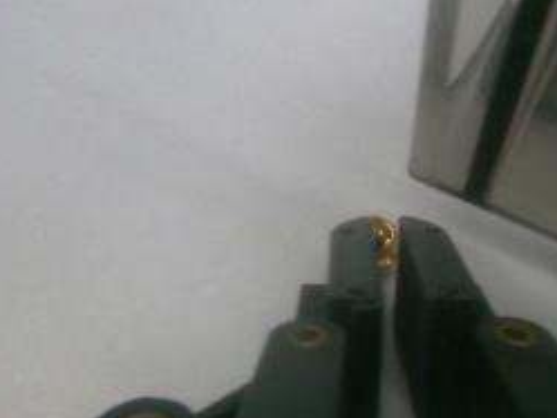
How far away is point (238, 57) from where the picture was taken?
0.166 metres

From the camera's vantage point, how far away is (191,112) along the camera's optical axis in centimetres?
15.3

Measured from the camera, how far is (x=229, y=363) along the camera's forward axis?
10.9 centimetres

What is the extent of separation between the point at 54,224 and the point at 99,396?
4.9 centimetres

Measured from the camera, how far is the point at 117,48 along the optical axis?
175 mm

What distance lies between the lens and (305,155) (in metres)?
0.139

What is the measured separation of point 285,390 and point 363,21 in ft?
0.478

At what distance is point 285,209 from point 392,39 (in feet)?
0.250

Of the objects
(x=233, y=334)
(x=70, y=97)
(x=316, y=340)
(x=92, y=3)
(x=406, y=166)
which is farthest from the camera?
(x=92, y=3)

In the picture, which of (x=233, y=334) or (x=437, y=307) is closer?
(x=437, y=307)

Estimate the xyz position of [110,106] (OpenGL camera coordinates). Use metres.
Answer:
(-0.051, 0.032, -0.159)

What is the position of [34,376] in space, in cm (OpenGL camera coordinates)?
(-5.3, -3.7, -11.3)

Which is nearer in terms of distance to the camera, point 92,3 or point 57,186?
point 57,186

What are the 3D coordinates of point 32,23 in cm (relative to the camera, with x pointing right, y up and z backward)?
(-8.6, 6.6, -18.7)

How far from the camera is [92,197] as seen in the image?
0.457 feet

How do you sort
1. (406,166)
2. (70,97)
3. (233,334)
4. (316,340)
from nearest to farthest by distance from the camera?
(316,340) < (233,334) < (406,166) < (70,97)

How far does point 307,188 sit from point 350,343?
0.217 ft

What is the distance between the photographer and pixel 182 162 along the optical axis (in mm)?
143

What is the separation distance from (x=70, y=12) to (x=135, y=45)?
0.111 feet

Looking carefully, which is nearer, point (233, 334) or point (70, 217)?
point (233, 334)

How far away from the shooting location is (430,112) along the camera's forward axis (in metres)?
0.141

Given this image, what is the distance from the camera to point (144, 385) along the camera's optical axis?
4.27 inches

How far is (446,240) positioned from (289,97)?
8.3 centimetres
